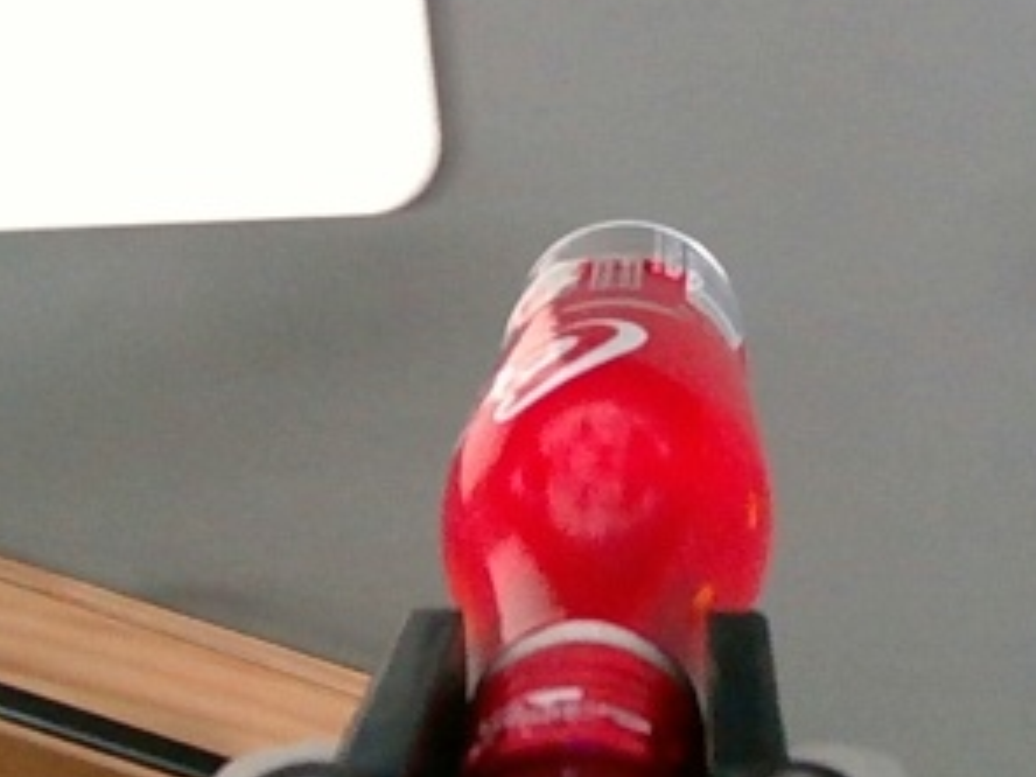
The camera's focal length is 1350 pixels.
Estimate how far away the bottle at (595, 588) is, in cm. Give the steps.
Actual size: about 4.1 cm
Edge pixels: (453, 588), (757, 588)
Apparent size = 757 - 453 = 304 px
Distance = focal length * actual size / apparent size = 1350 * 4.1 / 304 = 18.2 cm
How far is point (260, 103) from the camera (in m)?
0.575
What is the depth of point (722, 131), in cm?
57.1
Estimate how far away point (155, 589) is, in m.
0.647
